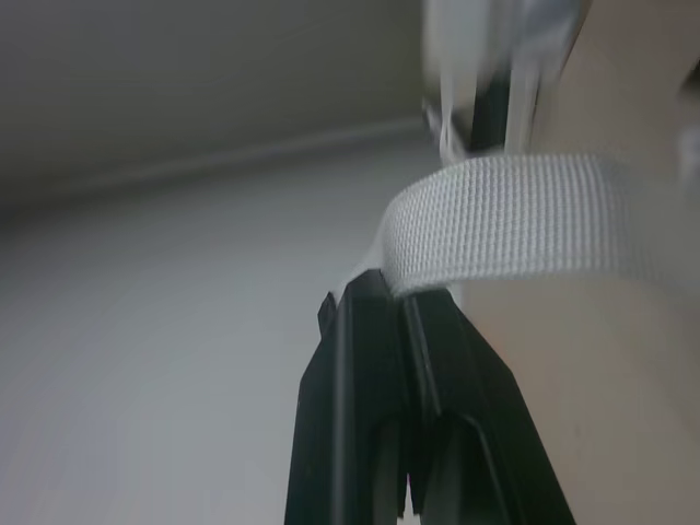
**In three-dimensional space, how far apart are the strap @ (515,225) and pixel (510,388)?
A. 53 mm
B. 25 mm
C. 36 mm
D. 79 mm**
B

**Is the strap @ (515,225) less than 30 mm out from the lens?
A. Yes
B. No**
B

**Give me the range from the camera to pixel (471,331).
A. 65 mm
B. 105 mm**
A

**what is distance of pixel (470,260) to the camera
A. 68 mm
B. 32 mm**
A

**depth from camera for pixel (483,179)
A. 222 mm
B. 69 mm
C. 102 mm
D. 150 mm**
B

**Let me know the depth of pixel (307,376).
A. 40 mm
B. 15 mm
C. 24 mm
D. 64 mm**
D

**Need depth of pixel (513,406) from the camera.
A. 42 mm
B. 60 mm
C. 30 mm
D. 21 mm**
B

